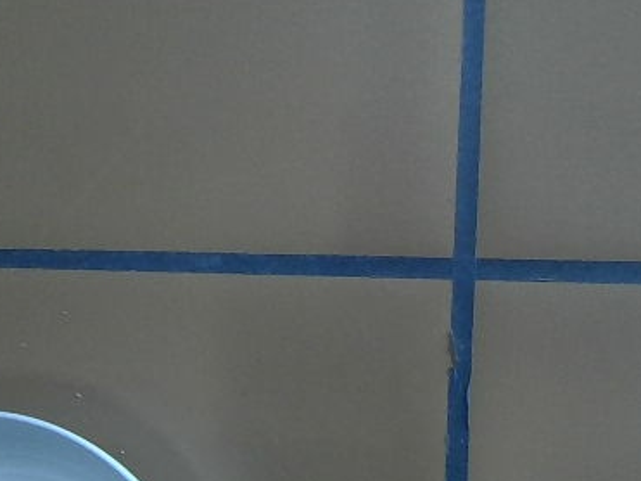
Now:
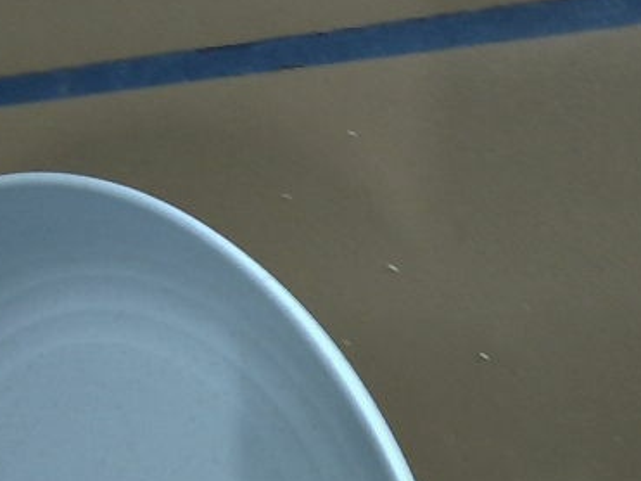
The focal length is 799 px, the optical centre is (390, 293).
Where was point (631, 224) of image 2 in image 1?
[208, 384]
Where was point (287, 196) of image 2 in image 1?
[22, 345]
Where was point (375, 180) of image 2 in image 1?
[73, 342]
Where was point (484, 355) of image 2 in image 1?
[122, 452]
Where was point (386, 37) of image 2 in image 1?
[88, 258]
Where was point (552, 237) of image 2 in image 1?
[166, 387]
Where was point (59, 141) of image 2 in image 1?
out of view
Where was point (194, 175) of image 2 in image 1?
out of view
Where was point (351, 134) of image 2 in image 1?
[62, 312]
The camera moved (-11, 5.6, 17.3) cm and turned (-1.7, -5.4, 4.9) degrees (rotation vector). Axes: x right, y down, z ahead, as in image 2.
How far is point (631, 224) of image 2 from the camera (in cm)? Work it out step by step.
Match in image 1: (208, 384)
Lens distortion: small
Without the rotation = (208, 384) rotated by (1.7, 5.4, -4.9) degrees = (293, 371)
Disparity in x = 293 - 631 = -338 px
Pixels from centre = 293 - 390 = -97 px
Depth = (focal length * move right - pixels from centre * move ahead) / disparity = (799 * (-11) - (-97) * 17.3) / (-338) = (-8789 - (-1678.1)) / (-338) = -7110.9 / (-338) = 21.0 cm
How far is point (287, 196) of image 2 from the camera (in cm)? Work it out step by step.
Match in image 1: (22, 345)
Lens distortion: small
Without the rotation = (22, 345) rotated by (1.7, 5.4, -4.9) degrees = (115, 347)
Disparity in x = 115 - 287 = -172 px
Pixels from centre = 115 - 390 = -275 px
Depth = (focal length * move right - pixels from centre * move ahead) / disparity = (799 * (-11) - (-275) * 17.3) / (-172) = (-8789 - (-4757.5)) / (-172) = -4031.5 / (-172) = 23.4 cm
